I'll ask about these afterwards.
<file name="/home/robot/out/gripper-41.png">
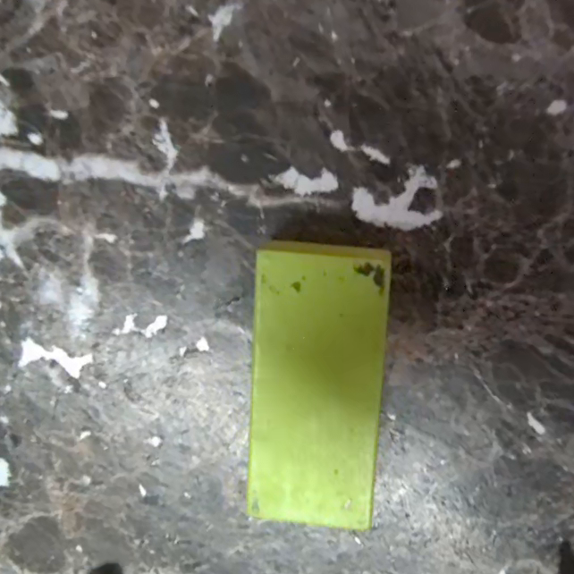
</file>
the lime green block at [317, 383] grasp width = 2.9 centimetres
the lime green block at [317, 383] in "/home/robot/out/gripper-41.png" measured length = 6.0 centimetres
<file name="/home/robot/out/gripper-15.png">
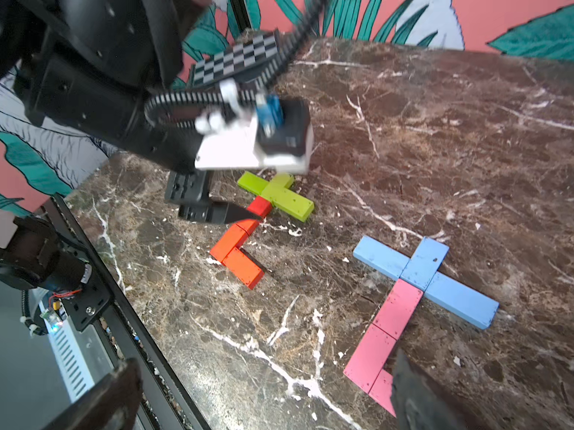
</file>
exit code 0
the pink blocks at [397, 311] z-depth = 28.0 centimetres
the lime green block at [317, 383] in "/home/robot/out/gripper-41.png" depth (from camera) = 13.4 centimetres
